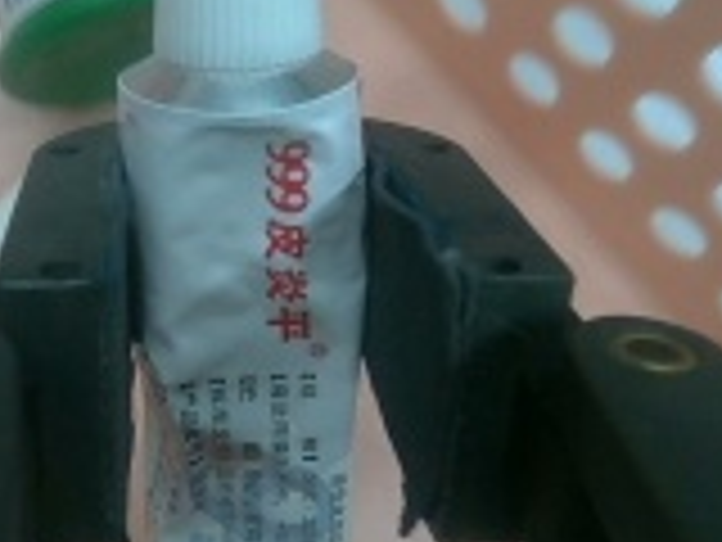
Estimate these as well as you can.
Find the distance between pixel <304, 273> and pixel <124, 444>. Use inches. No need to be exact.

roughly 1 inch

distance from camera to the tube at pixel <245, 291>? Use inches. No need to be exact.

roughly 4 inches

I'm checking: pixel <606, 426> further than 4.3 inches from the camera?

no

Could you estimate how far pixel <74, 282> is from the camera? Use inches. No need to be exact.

roughly 3 inches

